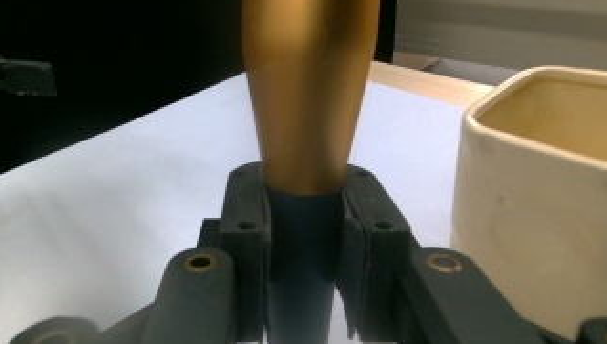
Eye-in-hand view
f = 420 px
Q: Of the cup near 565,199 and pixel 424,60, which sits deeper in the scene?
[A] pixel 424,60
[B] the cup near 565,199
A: [A] pixel 424,60
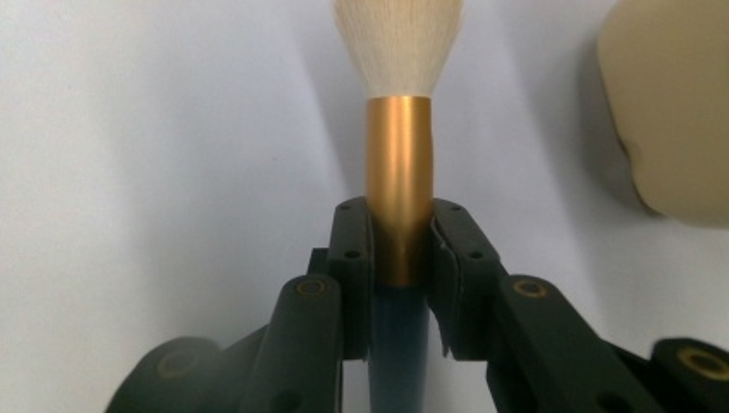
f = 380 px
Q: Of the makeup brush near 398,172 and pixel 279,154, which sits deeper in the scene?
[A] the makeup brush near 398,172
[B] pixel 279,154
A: [B] pixel 279,154
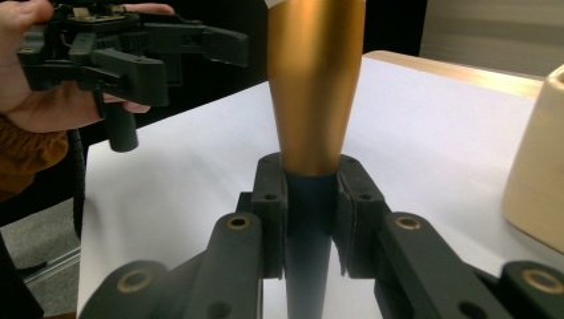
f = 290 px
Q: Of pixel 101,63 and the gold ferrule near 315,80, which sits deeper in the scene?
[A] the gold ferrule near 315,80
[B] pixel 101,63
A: [B] pixel 101,63
